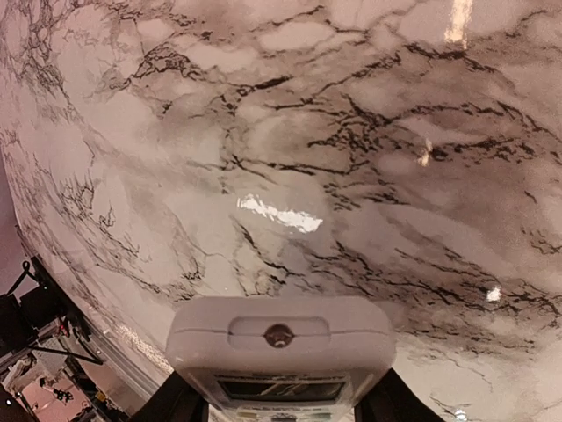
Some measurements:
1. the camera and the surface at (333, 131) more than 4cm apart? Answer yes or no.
yes
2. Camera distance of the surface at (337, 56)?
7.6cm
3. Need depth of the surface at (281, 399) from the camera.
6.7cm
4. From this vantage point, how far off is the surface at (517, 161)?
6.1cm
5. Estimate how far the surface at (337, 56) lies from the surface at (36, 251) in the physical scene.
54.6cm
